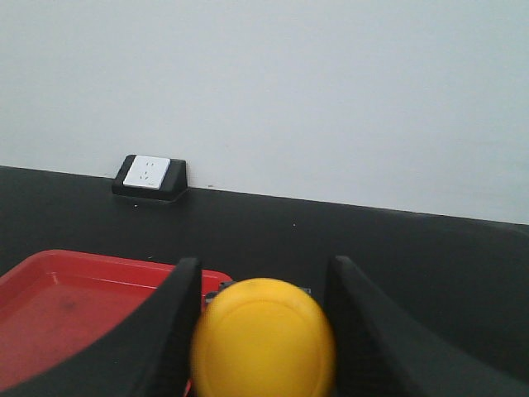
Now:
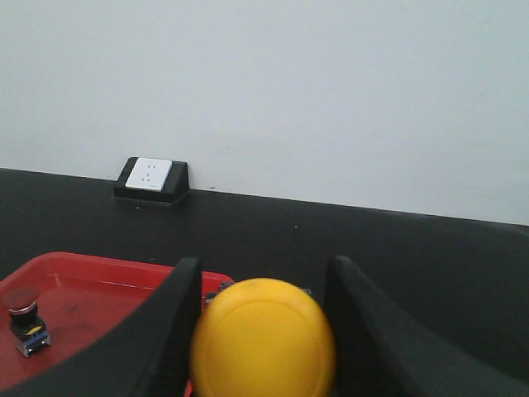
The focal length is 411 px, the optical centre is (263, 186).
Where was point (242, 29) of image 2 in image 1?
[242, 26]
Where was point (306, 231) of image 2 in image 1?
[305, 230]
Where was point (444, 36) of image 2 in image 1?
[445, 34]
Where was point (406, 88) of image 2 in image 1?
[406, 86]
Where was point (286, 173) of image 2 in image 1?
[285, 171]
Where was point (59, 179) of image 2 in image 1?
[57, 176]
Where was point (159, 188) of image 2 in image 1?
[157, 186]
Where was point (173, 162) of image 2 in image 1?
[172, 160]
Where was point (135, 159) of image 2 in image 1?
[133, 156]
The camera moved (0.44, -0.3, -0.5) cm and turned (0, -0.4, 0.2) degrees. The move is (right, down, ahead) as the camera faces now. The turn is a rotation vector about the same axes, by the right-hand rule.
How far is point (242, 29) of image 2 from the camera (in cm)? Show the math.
Same point in image 1: (242, 26)
Lens distortion: small
With the camera's turn undone = (242, 26) rotated by (0, 0.4, -0.2) degrees = (244, 26)
Disparity in y = 26 − 29 = -3 px, too small to triangulate
Depth ≈ 81.3 cm
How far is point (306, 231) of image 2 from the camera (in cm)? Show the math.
Same point in image 1: (305, 230)
Lens distortion: small
With the camera's turn undone = (305, 230) rotated by (0, 0.4, -0.2) degrees = (308, 230)
Disparity in x = 308 − 306 = 2 px, too small to triangulate
Depth ≈ 80.3 cm
